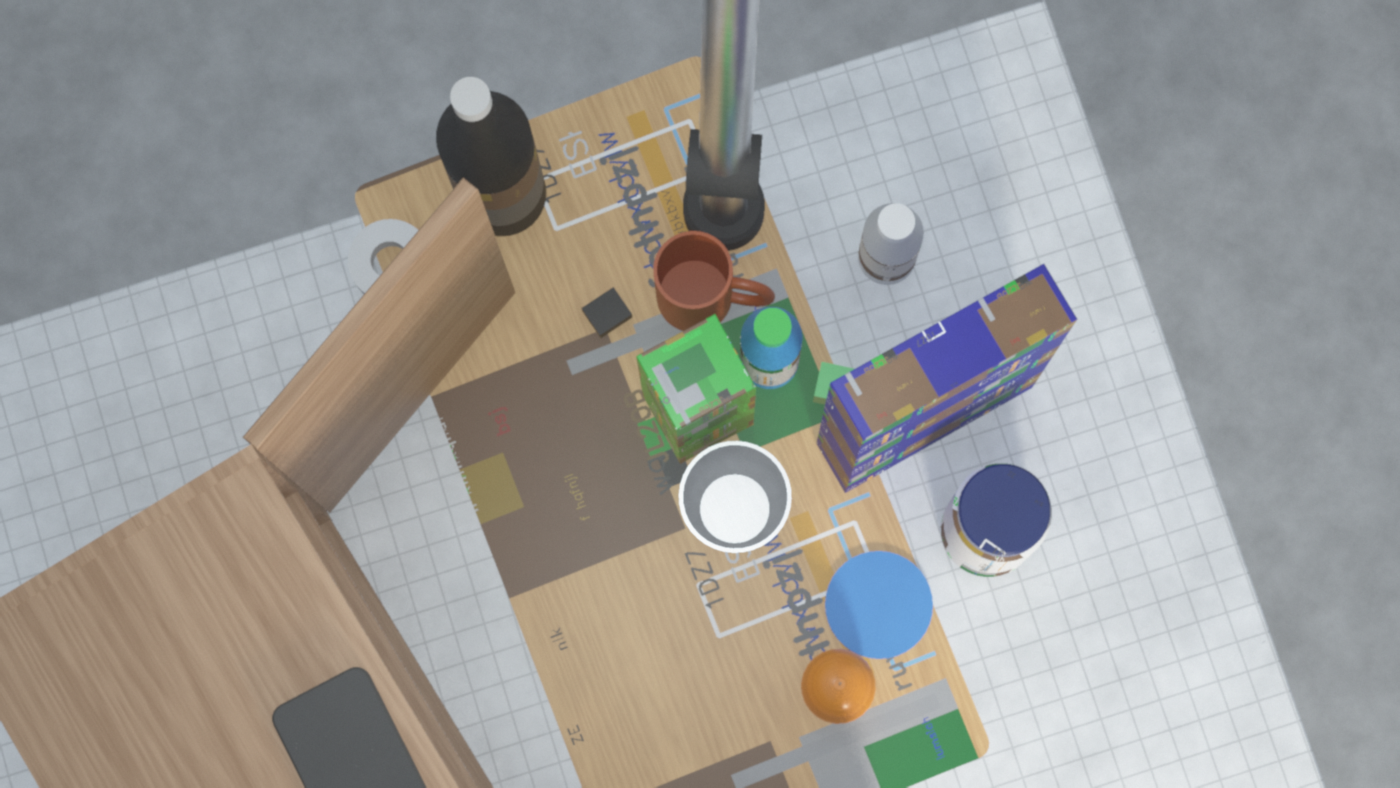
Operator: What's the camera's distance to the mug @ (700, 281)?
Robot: 7.5 feet
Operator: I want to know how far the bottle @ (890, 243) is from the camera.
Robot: 7.2 feet
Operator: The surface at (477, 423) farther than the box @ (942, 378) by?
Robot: 1.0 feet
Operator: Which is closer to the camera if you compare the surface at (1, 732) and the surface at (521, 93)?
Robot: The surface at (1, 732)
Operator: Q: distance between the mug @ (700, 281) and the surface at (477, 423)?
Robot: 0.7 feet
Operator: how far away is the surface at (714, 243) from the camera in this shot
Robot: 7.2 feet
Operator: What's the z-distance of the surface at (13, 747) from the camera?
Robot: 7.3 feet
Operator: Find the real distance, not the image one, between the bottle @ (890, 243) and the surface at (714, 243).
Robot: 0.5 feet
